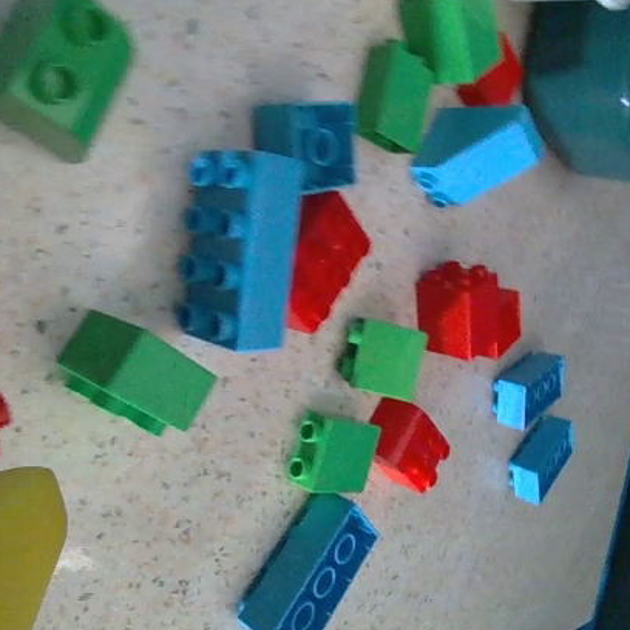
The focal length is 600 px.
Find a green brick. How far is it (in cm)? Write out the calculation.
Pixel: (48, 79)
Edge pixels: (0, 33), (113, 95)
Size in pixels = √((113 − 0)² + (95 − 33)²) = 129 px
Real size ≈ 3.0 cm
Depth = focal length × real size / size in pixels = 600 × 3.0 / 129 = 14.0 cm
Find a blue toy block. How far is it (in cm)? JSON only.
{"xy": [292, 598], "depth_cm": 23.8}
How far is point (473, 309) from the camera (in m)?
0.300
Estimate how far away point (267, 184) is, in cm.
18.8
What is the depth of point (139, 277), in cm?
19.3
